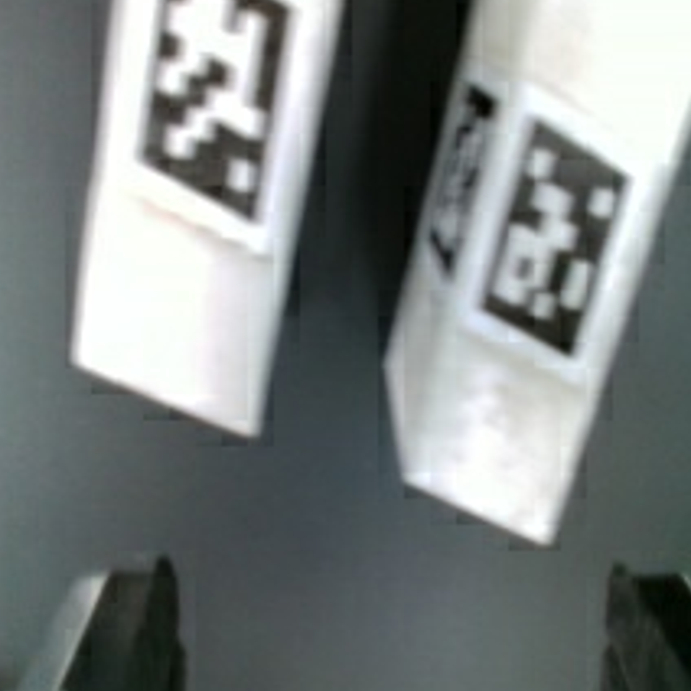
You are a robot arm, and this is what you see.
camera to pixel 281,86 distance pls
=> 78 millimeters
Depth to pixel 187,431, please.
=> 123 millimeters
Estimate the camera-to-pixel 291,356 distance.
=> 121 millimeters
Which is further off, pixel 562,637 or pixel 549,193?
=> Pixel 562,637
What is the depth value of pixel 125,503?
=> 127 millimeters
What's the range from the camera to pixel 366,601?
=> 137 millimeters
